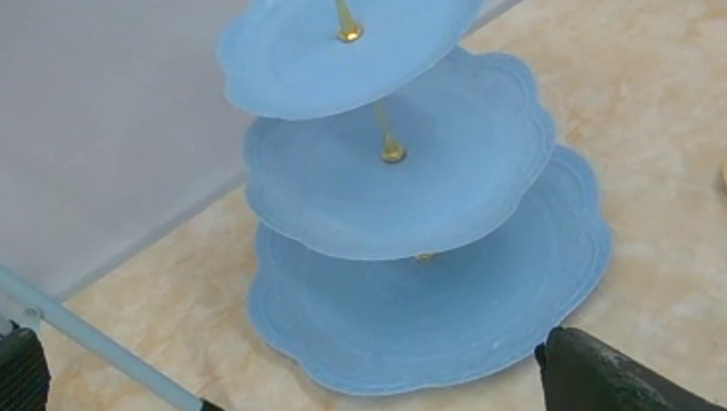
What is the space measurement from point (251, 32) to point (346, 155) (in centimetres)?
10.9

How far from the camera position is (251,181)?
547mm

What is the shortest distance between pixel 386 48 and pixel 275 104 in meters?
0.069

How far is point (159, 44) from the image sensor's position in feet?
2.256

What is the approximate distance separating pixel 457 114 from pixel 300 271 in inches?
6.67

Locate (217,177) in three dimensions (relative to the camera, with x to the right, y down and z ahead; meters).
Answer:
(-0.133, -0.025, 0.769)

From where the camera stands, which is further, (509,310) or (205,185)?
(205,185)

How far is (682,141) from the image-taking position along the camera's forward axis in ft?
2.152

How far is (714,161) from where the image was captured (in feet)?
2.085

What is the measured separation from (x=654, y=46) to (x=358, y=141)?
1.016 ft

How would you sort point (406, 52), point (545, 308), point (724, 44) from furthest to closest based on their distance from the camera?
point (724, 44) → point (545, 308) → point (406, 52)

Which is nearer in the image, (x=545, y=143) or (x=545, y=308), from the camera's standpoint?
(x=545, y=143)

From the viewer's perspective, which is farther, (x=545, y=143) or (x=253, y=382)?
(x=253, y=382)

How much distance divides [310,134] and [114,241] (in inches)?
10.08

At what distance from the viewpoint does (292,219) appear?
0.529 m

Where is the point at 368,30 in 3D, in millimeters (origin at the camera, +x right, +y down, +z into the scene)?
(2, -98, 492)

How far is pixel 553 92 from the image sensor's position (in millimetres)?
734

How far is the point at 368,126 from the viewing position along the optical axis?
1.899 ft

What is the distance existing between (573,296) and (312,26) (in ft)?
0.784

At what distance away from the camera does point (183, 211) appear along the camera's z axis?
75.3 cm

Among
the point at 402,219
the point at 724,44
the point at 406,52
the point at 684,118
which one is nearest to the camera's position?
the point at 406,52

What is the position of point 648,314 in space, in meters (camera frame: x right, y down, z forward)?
(0.179, 0.070, 0.557)

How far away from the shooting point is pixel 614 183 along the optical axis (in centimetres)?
64.3
